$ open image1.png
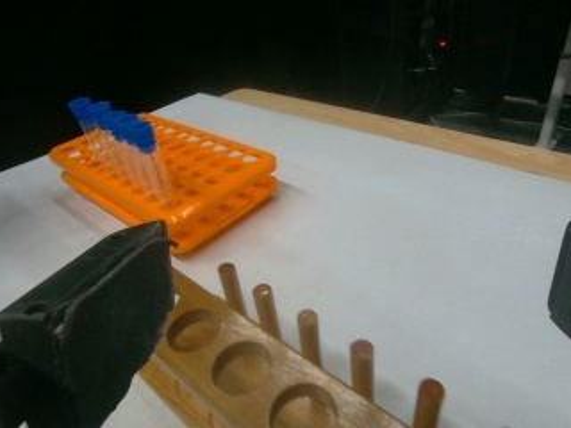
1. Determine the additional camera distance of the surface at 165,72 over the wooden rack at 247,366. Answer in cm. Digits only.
117.6
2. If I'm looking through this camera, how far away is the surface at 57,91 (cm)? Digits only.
105.9
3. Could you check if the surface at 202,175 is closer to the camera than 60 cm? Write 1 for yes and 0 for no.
1
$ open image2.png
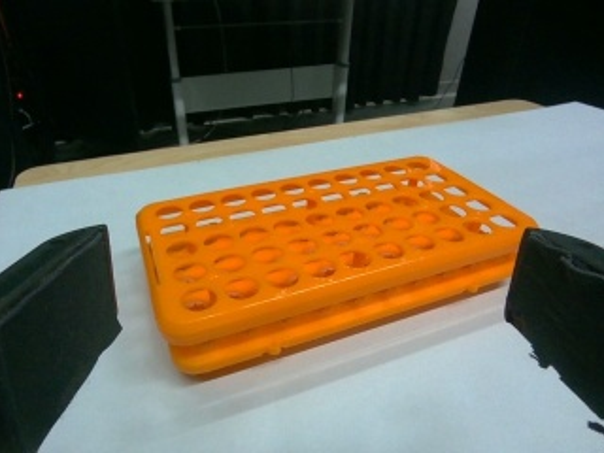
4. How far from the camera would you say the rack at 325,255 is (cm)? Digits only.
24.0
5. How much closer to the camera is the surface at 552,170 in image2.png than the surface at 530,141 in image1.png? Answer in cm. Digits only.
118.3
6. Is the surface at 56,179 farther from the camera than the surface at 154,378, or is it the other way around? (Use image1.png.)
surface at 56,179
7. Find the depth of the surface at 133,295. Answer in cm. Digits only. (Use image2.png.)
27.1
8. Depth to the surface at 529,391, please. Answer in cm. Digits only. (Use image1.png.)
20.2
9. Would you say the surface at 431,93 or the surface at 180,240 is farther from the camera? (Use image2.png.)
surface at 431,93
